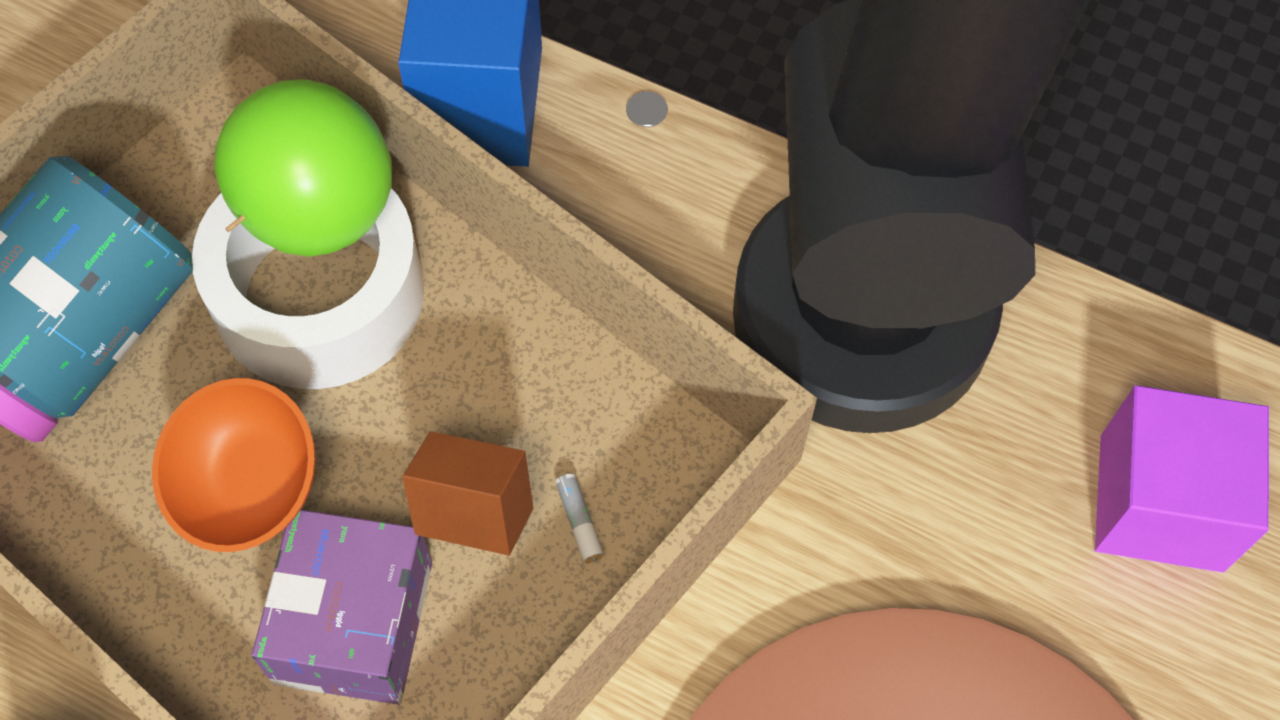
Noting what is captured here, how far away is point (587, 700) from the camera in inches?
29.20

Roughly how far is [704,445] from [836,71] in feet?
0.69

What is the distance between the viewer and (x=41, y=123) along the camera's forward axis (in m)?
0.81

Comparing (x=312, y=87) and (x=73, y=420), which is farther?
(x=73, y=420)

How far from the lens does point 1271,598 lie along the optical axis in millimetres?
775

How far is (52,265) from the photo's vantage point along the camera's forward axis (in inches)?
28.95

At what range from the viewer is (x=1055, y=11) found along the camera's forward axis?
1.823ft

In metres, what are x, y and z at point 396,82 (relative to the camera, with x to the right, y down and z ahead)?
(-0.137, -0.156, 0.902)

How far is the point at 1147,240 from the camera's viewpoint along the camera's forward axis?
1.89m

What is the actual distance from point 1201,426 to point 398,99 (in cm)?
41.9

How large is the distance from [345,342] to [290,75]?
18.5 centimetres

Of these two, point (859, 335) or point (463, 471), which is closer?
point (463, 471)

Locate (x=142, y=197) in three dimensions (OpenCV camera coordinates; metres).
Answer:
(-0.267, -0.087, 0.864)

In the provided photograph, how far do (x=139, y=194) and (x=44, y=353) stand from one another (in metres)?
0.15

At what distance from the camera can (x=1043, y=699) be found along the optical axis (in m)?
0.74

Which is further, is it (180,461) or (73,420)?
(73,420)

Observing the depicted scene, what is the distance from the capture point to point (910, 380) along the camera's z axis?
78.5cm
